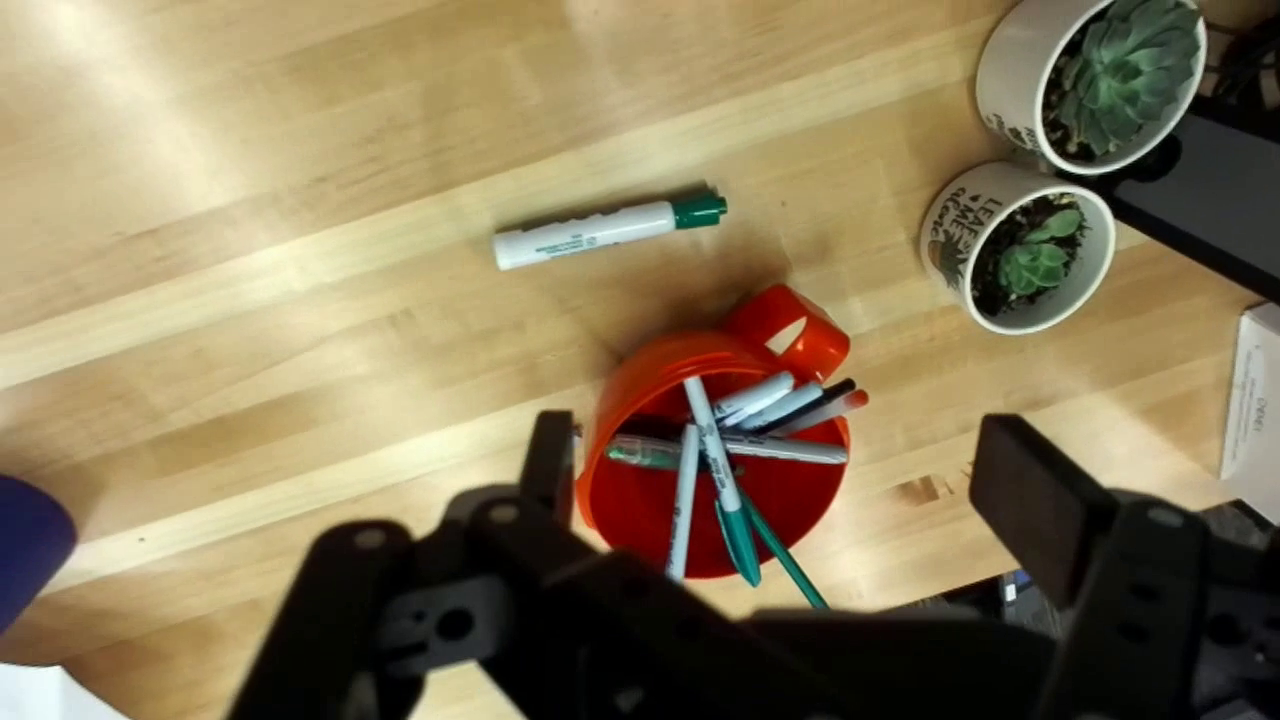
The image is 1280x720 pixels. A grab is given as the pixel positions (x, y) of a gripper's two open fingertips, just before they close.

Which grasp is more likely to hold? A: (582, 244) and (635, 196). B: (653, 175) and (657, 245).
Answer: B

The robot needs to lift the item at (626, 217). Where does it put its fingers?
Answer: [[601, 185], [615, 253]]

